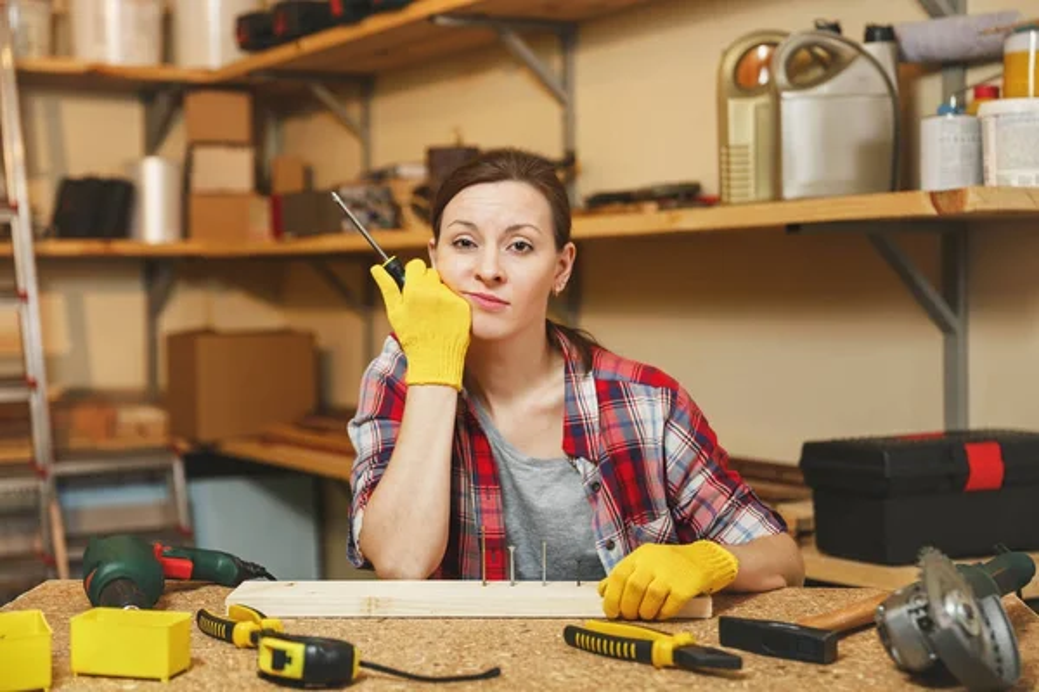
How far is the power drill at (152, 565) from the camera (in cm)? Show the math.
Edge pixels: (82, 569), (275, 576)
Real size ≈ 22.0 cm
Size in the image = √((275 − 82)² + (576 − 569)²) = 193 px
Focal length ≈ 1370 px
Distance from the camera = focal length × real size / size in the image = 1370 × 22.0 / 193 = 156.2 cm
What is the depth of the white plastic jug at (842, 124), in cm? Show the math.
Edge pixels: (832, 32), (832, 196)
Real size ≈ 28.2 cm
Size in the image = 196 − 32 = 164 px
Distance from the camera = focal length × real size / size in the image = 1370 × 28.2 / 164 = 235.6 cm
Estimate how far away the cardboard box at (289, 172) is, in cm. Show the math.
Edge pixels: (270, 174), (312, 174)
Real size ≈ 13.4 cm
Size in the image = 312 − 270 = 42 px
Distance from the camera = focal length × real size / size in the image = 1370 × 13.4 / 42 = 437.1 cm
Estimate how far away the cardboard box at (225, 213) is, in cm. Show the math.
Edge pixels: (188, 216), (271, 216)
Real size ≈ 26.1 cm
Size in the image = 271 − 188 = 83 px
Distance from the camera = focal length × real size / size in the image = 1370 × 26.1 / 83 = 430.8 cm
